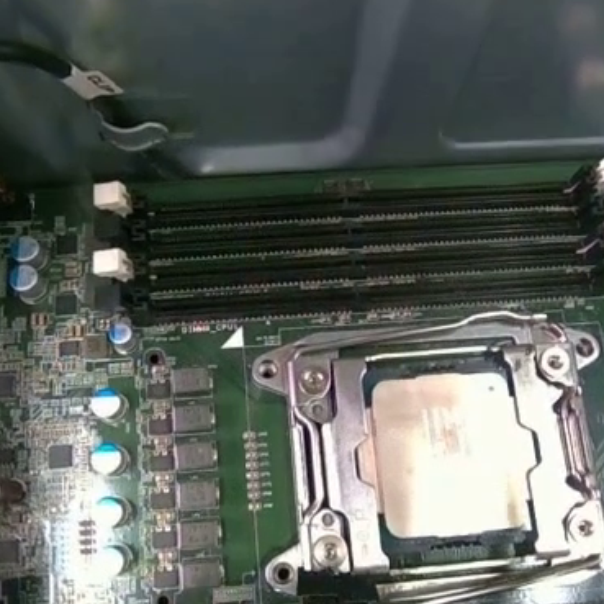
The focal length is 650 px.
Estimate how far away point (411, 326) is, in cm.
19.3
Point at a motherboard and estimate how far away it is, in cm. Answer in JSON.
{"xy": [169, 398], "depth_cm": 18.5}
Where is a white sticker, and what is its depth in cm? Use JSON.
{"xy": [92, 84], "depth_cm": 16.0}
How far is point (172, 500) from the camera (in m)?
0.176
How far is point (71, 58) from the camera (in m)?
0.154
